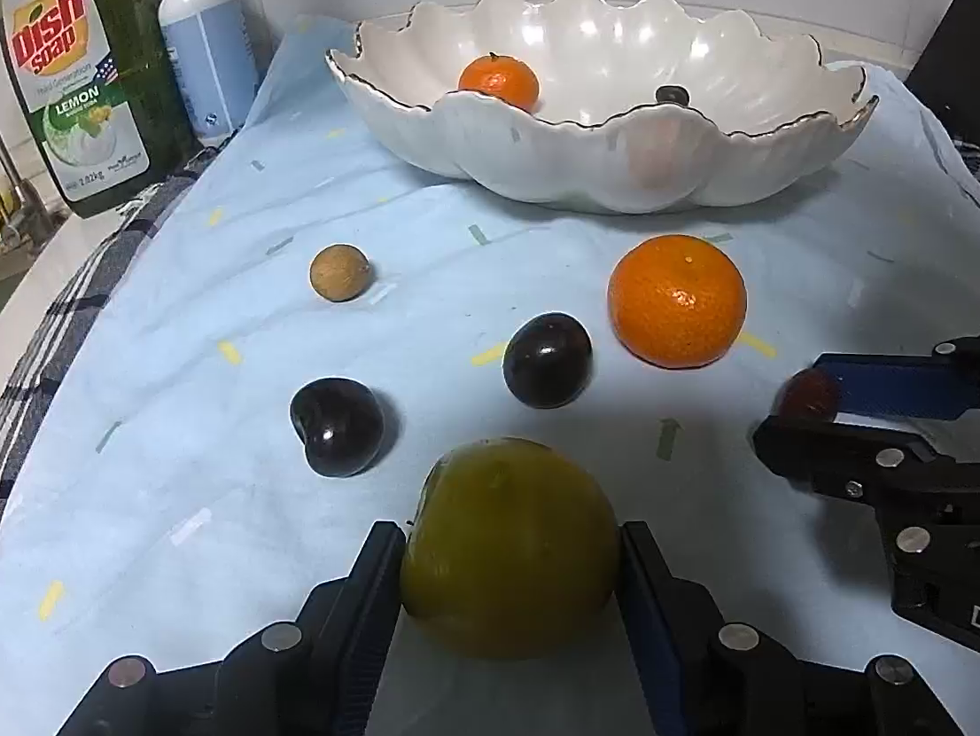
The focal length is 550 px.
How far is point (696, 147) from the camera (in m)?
0.162
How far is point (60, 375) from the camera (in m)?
0.186
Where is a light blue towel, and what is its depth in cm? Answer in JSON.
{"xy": [167, 522], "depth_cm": 13.9}
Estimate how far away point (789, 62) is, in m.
0.262
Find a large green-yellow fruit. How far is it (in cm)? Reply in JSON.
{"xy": [512, 551], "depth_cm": 9.3}
